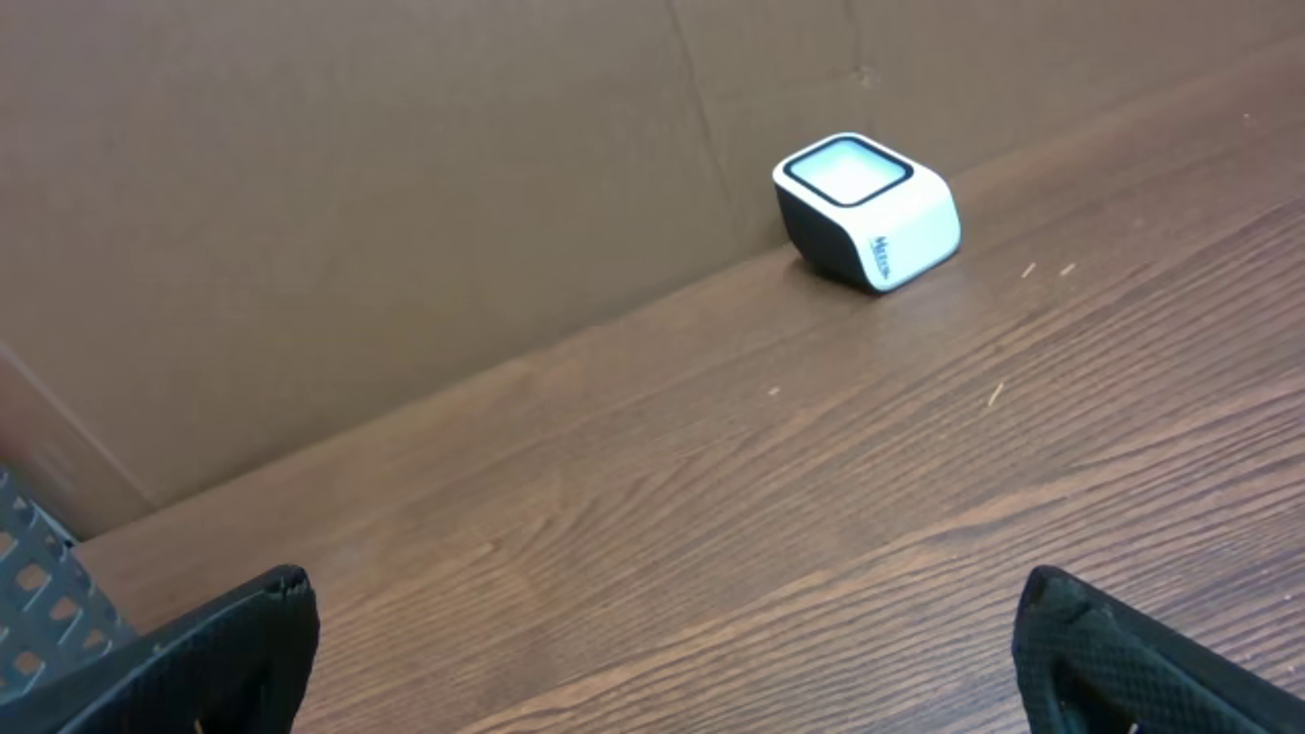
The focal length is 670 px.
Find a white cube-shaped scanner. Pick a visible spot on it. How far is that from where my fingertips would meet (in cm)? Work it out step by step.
Where the fingertips would meet: at (648, 603), depth ≈ 9.5 cm
White cube-shaped scanner: at (867, 206), depth ≈ 47.4 cm
Forward = object depth - fingertip depth = 47.4 - 9.5 = 37.9 cm
Right of the fingertips ≈ 15.3 cm
Down from the fingertips ≈ -15.0 cm
Total distance = sqrt(forward^2 + right^2 + down^2) = sqrt(37.9^2 + 15.3^2 + (-15.0)^2) = 43.5 cm
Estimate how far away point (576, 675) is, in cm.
30.1
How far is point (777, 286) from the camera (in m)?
0.565
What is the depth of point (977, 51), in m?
0.591
